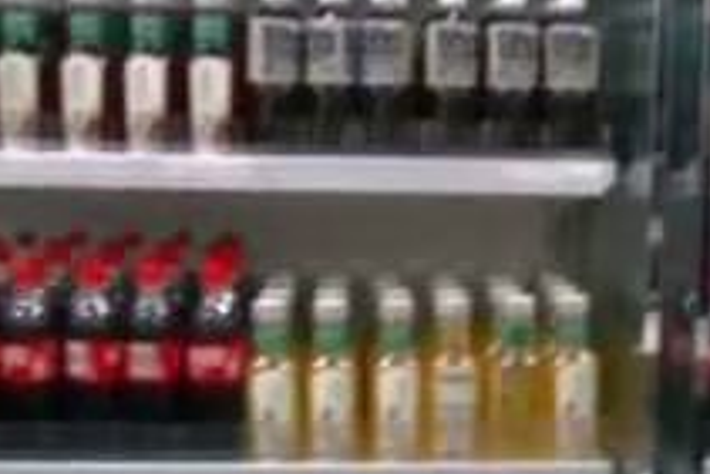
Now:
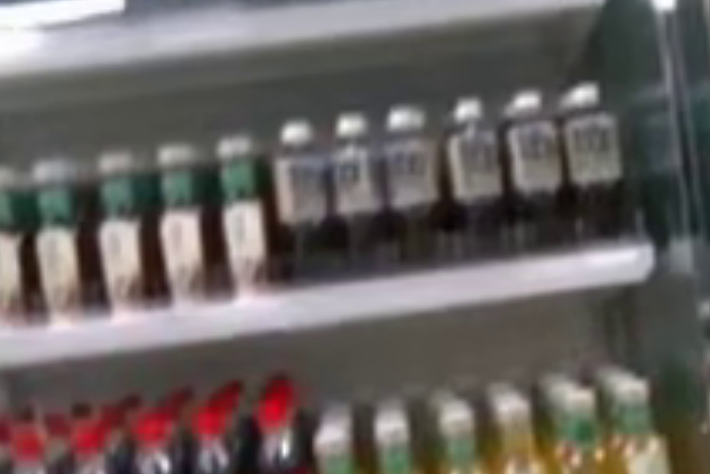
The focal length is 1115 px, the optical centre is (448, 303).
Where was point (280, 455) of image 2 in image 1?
[218, 314]
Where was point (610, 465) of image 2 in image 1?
[540, 372]
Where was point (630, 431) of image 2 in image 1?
[564, 342]
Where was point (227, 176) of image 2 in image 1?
[199, 26]
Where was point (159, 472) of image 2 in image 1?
[95, 313]
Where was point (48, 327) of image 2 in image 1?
[0, 152]
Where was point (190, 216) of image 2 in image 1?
[157, 61]
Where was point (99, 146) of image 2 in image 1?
out of view
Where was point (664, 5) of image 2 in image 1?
out of view
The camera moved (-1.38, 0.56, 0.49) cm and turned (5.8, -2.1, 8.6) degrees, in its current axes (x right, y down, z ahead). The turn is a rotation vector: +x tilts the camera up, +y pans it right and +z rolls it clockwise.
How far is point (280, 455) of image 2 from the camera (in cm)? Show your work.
In image 1: (218, 314)
Lens distortion: small
Corrected for the turn = (218, 314) rotated by (-5.8, 2.1, -8.6) degrees = (271, 458)
Shift in x = 271 - 280 = -9 px, too small to triangulate
Estimated depth ≈ 130.4 cm
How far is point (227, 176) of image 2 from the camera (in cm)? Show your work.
In image 1: (199, 26)
Lens distortion: small
Corrected for the turn = (199, 26) rotated by (-5.8, 2.1, -8.6) degrees = (216, 181)
Shift in x = 216 - 227 = -11 px
Pixels from centre = 216 - 448 = -232 px
Depth = (focal length · move right - pixels from centre · move ahead) / shift = (1115 · (-1.38) - (-232) · 0.49) / (-11) = (-1538.7 - (-113.68)) / (-11) = -1425.02 / (-11) = 129.5 cm
